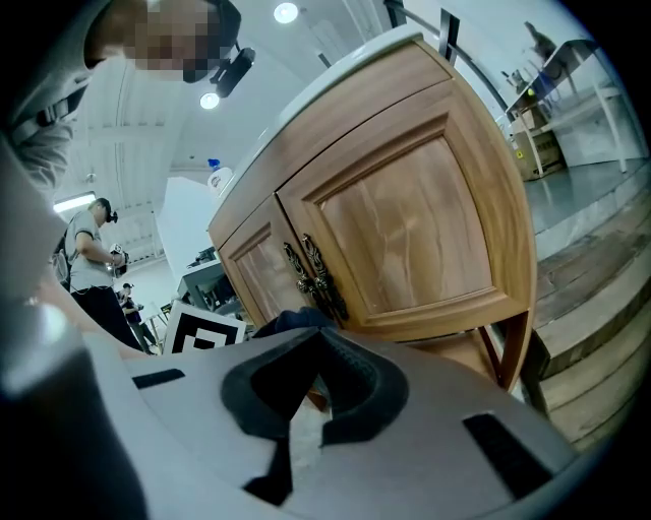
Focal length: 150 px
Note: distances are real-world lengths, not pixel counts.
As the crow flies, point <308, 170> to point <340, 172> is 4.5 centimetres.
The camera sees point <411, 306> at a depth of 18.5 centimetres.
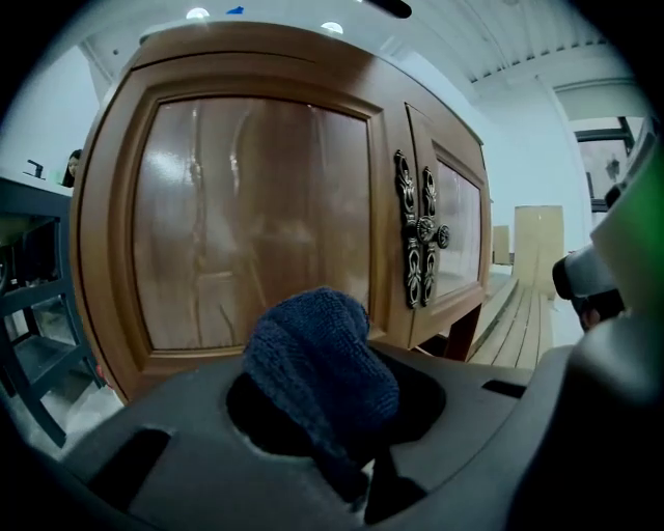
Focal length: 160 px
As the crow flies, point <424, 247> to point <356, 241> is 7.6 centimetres.
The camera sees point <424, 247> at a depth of 14.2 centimetres.
